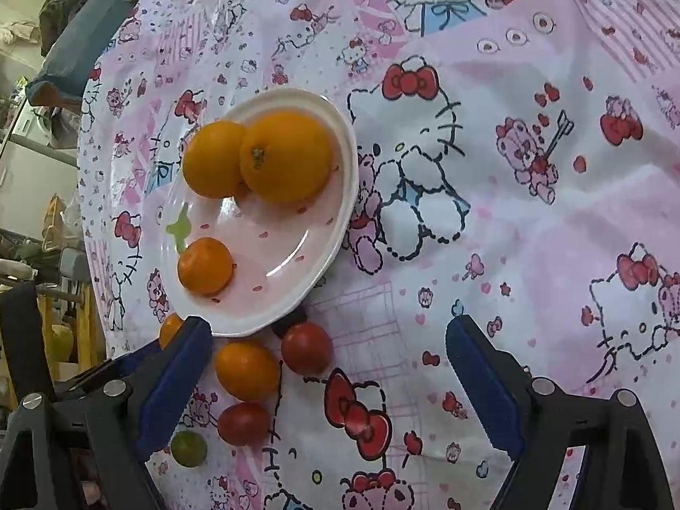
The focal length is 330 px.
distance camera the orange @ (286, 151)
[centimeters] Tell me briefly.

Roughly 19.4 cm.

Please determine how far apart the plate @ (283, 248) and the orange @ (286, 151) are. [centimeters] Tell me briefly.

Looks like 7.1 cm.

i wonder if the red tomato @ (307, 346) is wider than 7 cm

No

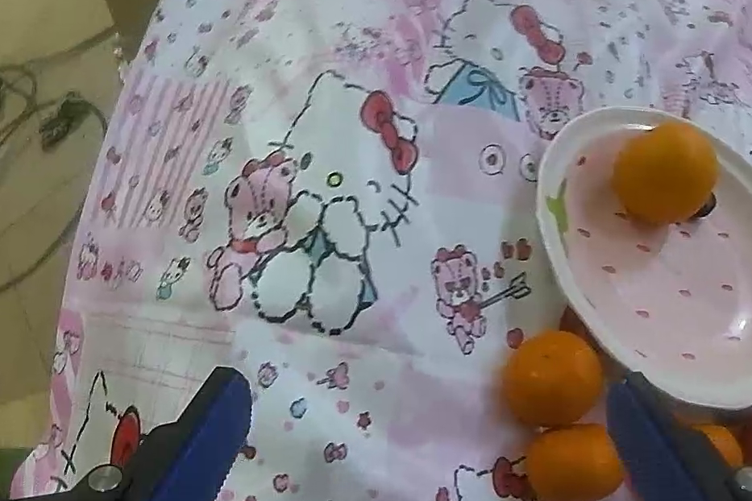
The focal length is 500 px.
distance camera the pink Hello Kitty cloth @ (372, 43)
[centimeters] Tell me briefly.

Roughly 27.7 cm.

Please determine how far apart the orange @ (551, 381) and the pink Hello Kitty cloth @ (372, 43) are. [centimeters] Tell me briefly.

Looks like 21.1 cm.

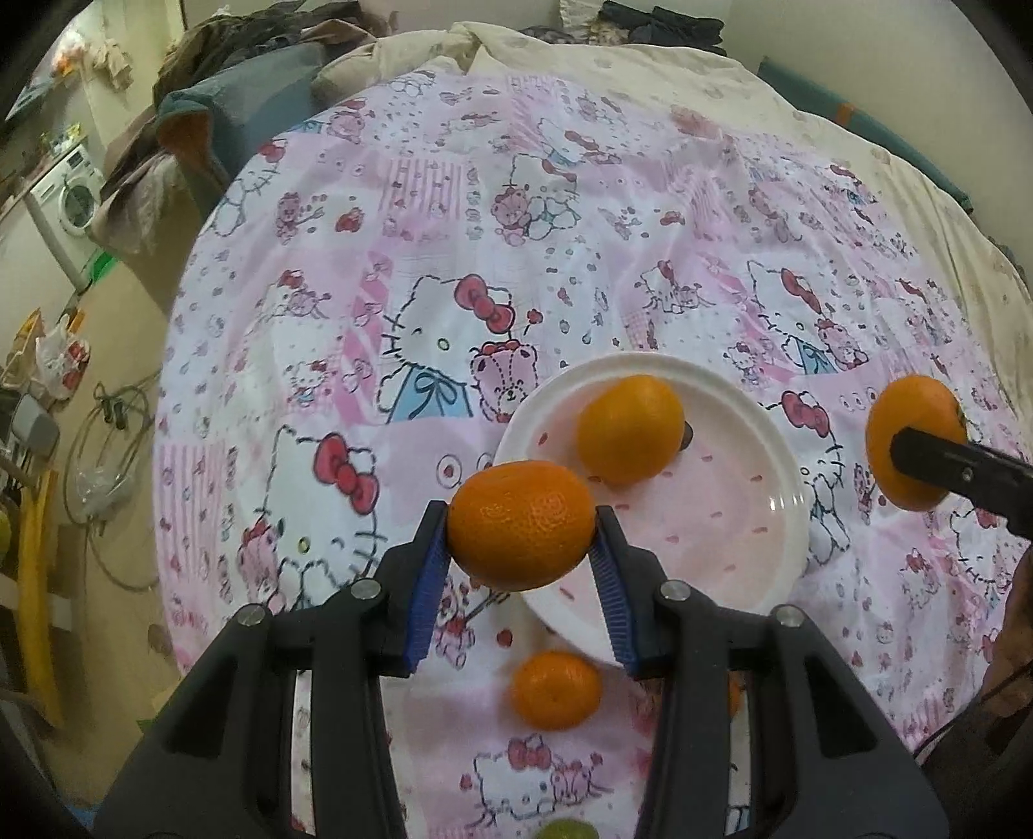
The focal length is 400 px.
distance camera the pink Hello Kitty cloth @ (446, 240)
[centimeters] Tell me briefly.

Roughly 32.6 cm.

Please determine how far apart the white plate @ (726, 514) and the pink Hello Kitty cloth @ (446, 240) are. [centimeters] Tell me briefly.

Looks like 31.1 cm.

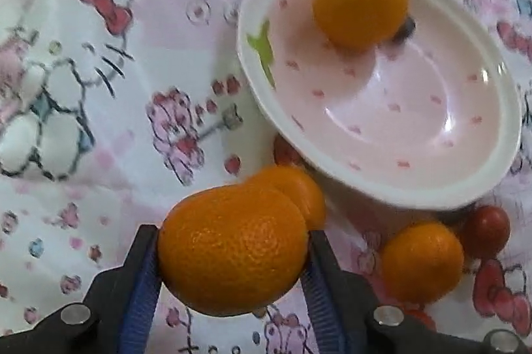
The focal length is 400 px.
distance camera the pink Hello Kitty cloth @ (66, 88)
[centimeters] Tell me briefly.

Roughly 18.8 cm.

Please determine how far apart the red fruit @ (483, 235) and the pink Hello Kitty cloth @ (66, 88) are. [centimeters] Tell me briefly.

Looks like 23.6 cm.

